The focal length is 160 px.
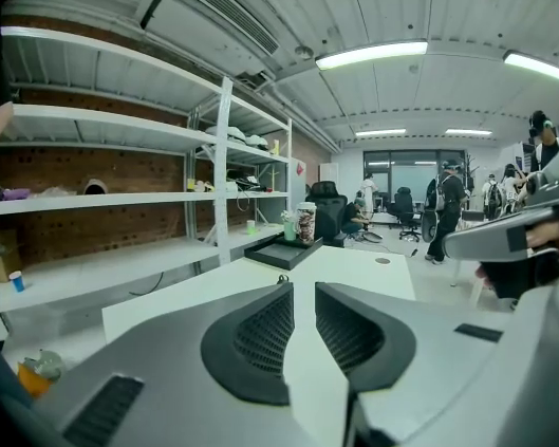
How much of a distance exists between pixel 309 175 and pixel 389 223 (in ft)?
9.552

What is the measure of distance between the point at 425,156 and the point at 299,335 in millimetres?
5953

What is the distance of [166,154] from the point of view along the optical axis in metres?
1.326

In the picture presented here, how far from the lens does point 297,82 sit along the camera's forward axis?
6.623ft

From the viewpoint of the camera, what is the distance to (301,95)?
2.377 metres

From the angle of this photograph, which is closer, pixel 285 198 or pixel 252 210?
pixel 285 198

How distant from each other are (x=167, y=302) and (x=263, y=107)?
9.326 ft

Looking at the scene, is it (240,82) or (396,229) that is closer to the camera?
(240,82)

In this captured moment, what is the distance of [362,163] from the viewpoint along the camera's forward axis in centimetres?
438.6

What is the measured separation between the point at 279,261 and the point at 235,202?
5.633 ft

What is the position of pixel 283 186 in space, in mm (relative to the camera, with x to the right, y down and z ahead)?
(49, -476, 2010)

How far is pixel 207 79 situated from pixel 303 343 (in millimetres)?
2451

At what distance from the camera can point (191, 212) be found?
5.079 ft

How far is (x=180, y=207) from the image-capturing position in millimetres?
1524

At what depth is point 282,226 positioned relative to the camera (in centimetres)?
198.7

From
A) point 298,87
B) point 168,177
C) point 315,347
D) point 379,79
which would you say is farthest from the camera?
point 298,87

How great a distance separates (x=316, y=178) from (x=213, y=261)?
3.432 m

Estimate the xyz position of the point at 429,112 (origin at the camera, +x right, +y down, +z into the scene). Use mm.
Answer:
(3023, -2238, 1905)

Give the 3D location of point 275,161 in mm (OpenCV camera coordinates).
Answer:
(-65, -774, 1893)

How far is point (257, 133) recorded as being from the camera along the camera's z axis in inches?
78.19

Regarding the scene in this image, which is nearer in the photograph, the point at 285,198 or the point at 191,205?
the point at 191,205

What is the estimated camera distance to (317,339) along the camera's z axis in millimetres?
254

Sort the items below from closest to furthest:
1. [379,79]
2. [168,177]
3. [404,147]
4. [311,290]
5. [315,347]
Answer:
1. [315,347]
2. [311,290]
3. [168,177]
4. [379,79]
5. [404,147]
